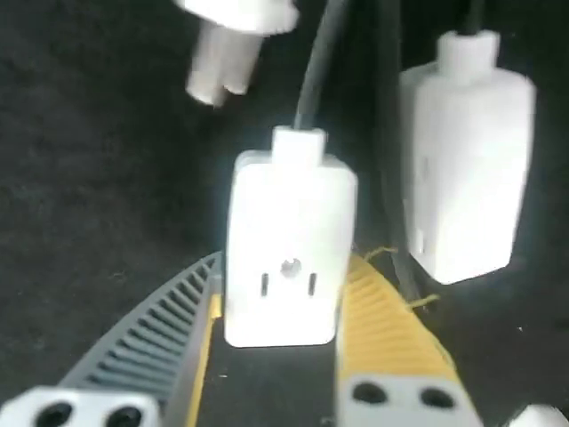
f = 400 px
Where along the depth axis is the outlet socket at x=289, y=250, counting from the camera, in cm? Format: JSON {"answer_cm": 10.7}
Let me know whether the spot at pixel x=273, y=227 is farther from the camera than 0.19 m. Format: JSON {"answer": false}
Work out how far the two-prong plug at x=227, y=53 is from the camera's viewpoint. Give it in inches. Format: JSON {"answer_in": 3.6}
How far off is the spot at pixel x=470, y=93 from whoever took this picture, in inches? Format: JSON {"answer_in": 3.6}
